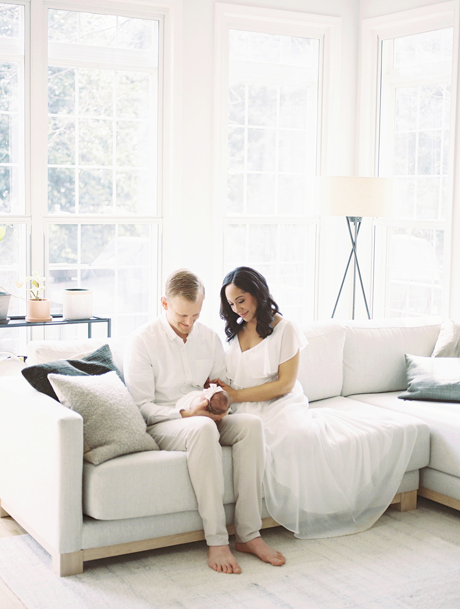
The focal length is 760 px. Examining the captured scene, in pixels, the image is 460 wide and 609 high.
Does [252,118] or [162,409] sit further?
[252,118]

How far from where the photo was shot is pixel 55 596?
106 inches

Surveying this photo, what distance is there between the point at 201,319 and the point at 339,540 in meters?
2.26

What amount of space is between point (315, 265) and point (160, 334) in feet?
8.55

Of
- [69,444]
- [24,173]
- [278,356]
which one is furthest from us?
[24,173]

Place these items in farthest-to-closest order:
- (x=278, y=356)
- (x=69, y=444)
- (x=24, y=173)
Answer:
(x=24, y=173) → (x=278, y=356) → (x=69, y=444)

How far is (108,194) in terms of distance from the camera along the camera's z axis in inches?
193

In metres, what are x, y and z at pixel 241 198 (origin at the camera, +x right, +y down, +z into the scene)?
(0.08, -0.75, 5.35)

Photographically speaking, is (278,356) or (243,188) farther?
(243,188)

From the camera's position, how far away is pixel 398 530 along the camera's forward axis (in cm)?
335

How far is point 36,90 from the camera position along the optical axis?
180 inches

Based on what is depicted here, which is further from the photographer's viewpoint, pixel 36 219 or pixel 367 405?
pixel 36 219

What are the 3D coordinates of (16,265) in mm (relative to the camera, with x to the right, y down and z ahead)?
(-1308, -238, 4649)

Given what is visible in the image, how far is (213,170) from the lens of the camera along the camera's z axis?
16.8 ft

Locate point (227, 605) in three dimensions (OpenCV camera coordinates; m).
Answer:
(-0.01, 1.05, 2.65)

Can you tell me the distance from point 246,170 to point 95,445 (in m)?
2.93

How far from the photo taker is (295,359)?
344cm

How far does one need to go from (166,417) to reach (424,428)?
1269mm

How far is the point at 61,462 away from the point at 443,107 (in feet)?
11.8

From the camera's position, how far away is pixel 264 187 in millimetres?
5441

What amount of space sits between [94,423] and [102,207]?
2.26 m

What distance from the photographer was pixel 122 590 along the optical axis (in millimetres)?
2753

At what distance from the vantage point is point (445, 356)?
4.17 m
